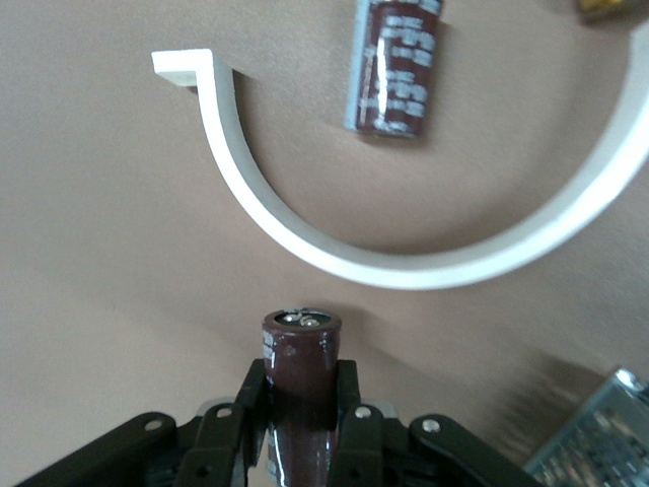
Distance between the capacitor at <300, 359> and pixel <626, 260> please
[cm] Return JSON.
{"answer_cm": 12.9}
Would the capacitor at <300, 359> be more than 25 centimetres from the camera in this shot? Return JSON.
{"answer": false}
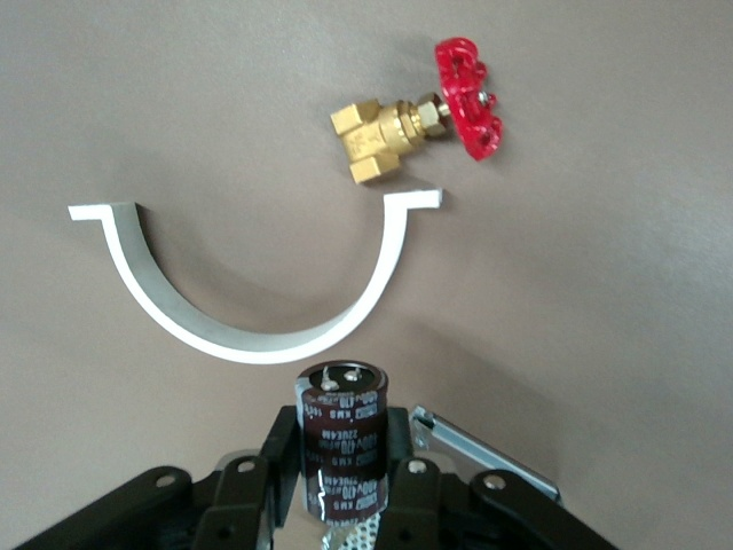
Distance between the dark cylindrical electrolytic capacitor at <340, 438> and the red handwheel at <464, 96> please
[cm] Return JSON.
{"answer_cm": 13.5}
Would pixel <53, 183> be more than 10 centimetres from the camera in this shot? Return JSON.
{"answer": true}
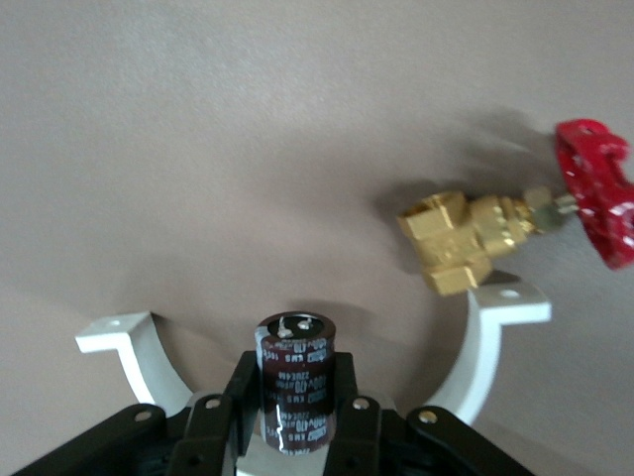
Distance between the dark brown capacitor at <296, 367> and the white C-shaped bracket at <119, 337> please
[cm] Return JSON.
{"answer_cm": 8.6}
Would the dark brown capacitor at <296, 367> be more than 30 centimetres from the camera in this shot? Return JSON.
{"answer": false}
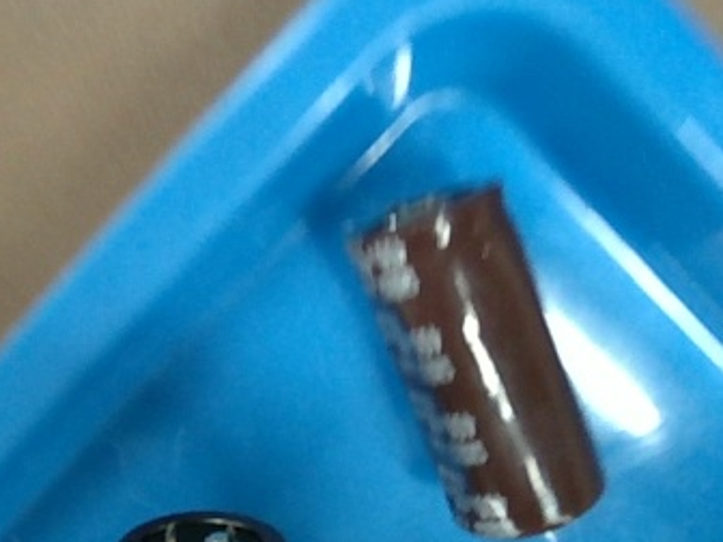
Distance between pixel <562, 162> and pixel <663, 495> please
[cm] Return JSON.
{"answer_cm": 7.4}
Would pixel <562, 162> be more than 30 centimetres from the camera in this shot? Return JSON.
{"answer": false}
